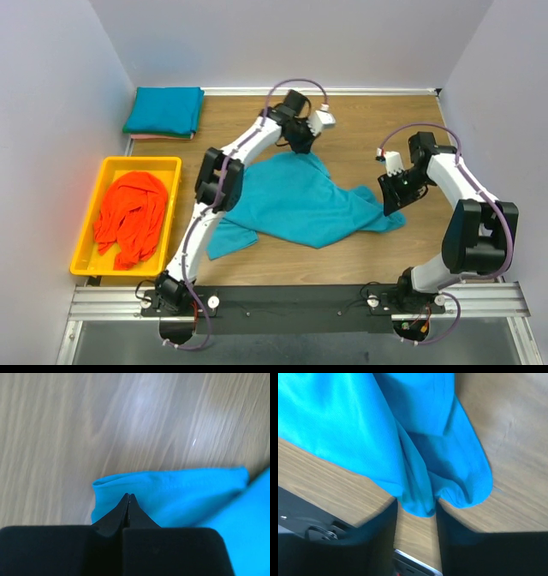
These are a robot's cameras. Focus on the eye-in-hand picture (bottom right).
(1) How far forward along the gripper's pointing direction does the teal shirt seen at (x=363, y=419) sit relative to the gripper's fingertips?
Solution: 3 centimetres
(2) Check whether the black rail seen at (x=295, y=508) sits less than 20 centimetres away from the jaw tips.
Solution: no
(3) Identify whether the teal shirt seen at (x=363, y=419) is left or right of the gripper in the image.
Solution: left
